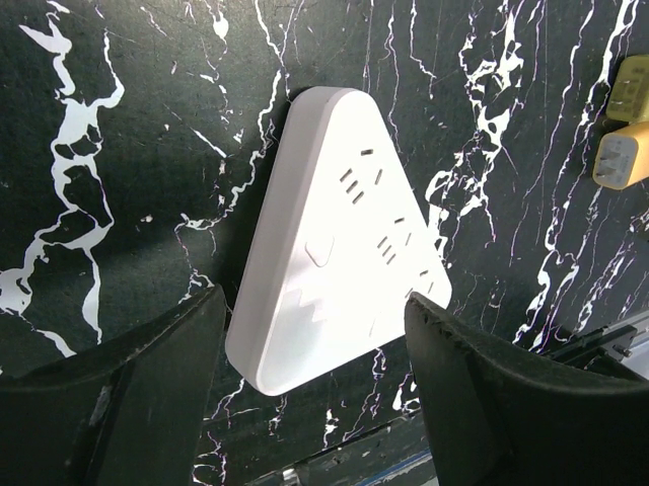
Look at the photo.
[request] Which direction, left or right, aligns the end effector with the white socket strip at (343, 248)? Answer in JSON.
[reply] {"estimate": "right"}
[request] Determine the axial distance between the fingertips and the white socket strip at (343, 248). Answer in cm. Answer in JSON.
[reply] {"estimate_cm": 3.0}
